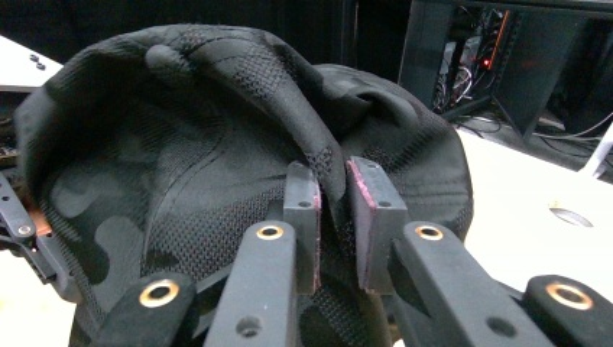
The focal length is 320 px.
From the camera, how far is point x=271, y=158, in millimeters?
roughly 106 mm

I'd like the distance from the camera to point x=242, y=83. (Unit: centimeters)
roughly 10 cm

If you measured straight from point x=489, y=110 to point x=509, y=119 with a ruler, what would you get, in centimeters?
roughly 18 cm

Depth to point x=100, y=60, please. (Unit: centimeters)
roughly 10 cm

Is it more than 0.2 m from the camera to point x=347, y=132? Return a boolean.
false

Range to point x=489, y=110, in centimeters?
roughly 195 cm

